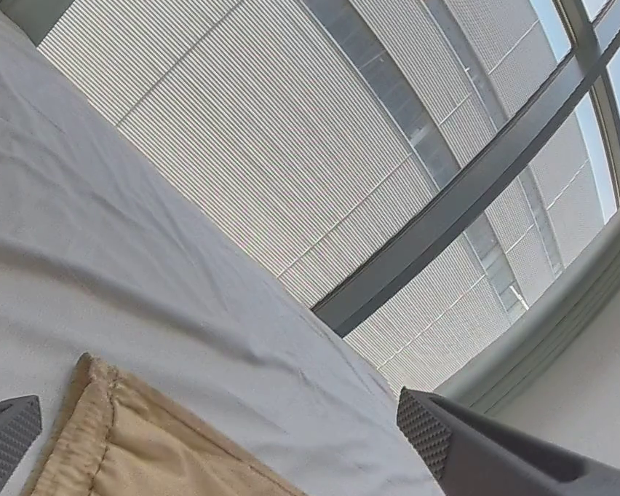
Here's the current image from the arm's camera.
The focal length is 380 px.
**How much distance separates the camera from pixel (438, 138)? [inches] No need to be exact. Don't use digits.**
fifty-four inches

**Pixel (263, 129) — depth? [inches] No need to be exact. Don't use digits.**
forty-five inches

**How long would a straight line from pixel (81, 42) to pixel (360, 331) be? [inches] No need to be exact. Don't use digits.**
fifty-four inches

